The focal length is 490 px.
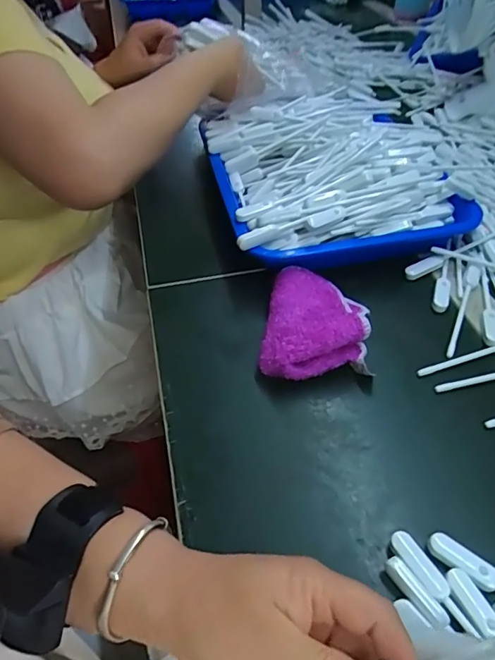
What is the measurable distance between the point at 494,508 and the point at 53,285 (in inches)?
23.26

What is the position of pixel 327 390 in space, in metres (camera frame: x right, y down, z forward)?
(0.068, 0.052, 0.417)

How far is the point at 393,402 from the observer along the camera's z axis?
407 millimetres

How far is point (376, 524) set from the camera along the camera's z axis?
0.333 metres

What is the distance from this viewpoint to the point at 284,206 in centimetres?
51.2

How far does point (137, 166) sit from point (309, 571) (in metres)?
0.405

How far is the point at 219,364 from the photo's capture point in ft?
1.434

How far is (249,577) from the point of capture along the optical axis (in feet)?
0.774

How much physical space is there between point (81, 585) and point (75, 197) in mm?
357

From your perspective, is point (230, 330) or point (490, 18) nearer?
point (230, 330)

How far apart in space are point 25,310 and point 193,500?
0.454 m

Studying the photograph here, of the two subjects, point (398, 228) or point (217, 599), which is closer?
point (217, 599)

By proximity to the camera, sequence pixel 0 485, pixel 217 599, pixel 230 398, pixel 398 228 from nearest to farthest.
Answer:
pixel 217 599 < pixel 0 485 < pixel 230 398 < pixel 398 228

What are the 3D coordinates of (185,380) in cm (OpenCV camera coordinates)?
(-5.4, 4.3, 42.2)

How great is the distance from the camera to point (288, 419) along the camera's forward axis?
0.398 m

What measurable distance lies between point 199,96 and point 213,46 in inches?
2.50

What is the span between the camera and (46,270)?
26.89 inches

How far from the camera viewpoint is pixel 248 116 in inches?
24.90

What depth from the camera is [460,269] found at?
0.511m

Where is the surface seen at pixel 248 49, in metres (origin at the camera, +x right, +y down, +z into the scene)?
(0.001, -0.344, 0.600)

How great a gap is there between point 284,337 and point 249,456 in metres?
0.103

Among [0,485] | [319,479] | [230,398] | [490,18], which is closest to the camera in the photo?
[0,485]

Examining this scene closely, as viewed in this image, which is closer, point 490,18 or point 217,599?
point 217,599
